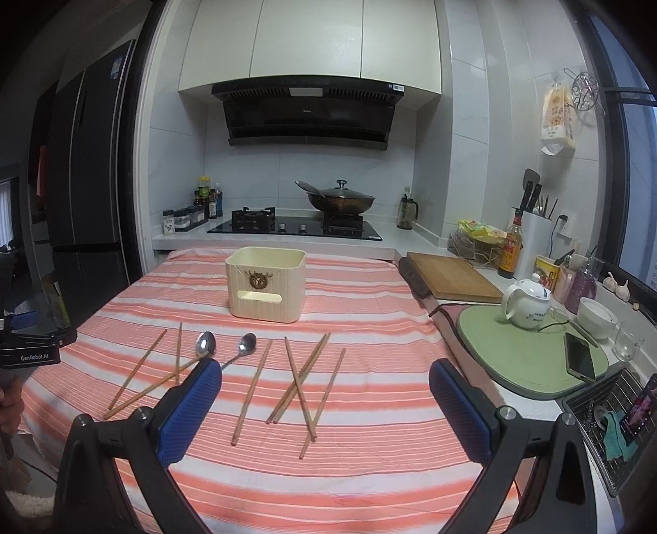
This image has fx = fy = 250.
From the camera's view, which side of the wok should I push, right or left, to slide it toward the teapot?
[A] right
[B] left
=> [B] left
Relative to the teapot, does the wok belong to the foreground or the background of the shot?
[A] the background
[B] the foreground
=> [A] the background
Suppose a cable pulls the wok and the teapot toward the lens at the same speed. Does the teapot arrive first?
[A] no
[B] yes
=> [B] yes
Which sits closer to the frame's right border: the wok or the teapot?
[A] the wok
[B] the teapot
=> [B] the teapot
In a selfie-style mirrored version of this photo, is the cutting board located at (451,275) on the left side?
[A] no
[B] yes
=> [B] yes
